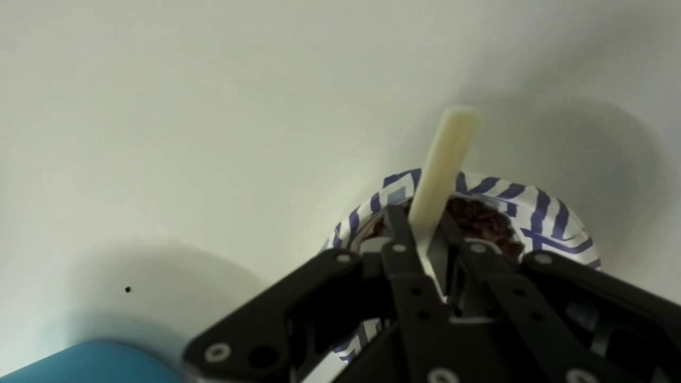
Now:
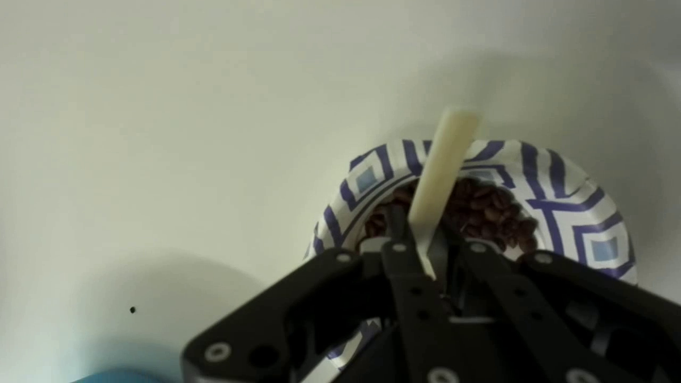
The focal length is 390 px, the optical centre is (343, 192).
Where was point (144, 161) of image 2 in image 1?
[156, 159]
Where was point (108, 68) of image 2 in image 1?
[126, 67]
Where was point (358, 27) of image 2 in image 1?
[386, 72]
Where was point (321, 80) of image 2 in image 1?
[343, 111]
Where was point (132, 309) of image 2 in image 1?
[127, 289]
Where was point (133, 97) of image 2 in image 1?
[151, 98]
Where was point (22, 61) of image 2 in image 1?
[28, 45]
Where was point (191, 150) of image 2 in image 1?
[206, 156]
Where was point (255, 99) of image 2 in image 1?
[277, 119]
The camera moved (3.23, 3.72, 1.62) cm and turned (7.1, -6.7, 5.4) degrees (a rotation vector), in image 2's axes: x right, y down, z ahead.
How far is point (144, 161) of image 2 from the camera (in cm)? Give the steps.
In image 1: (156, 159)
Lens distortion: small
With the camera's turn undone = (156, 159) rotated by (-7.1, 6.7, -5.4) degrees = (209, 223)
Shift in x = 209 - 144 = 65 px
Pixels from centre = 209 - 343 = -134 px
Depth = (focal length * move right - pixels from centre * move ahead) / shift = (390 * 3.23 - (-134) * 1.62) / 65 = (1259.7 - (-217.08)) / 65 = 1476.78 / 65 = 22.7 cm
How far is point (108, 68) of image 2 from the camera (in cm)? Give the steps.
In image 1: (126, 67)
Lens distortion: small
With the camera's turn undone = (126, 67) rotated by (-7.1, 6.7, -5.4) degrees = (180, 141)
Shift in y = 141 - 68 = 73 px
Pixels from centre = 141 - 192 = -51 px
Depth = (focal length * move down - pixels from centre * move ahead) / shift = (390 * 3.72 - (-51) * 1.62) / 73 = (1450.8 - (-82.62)) / 73 = 1533.42 / 73 = 21.0 cm
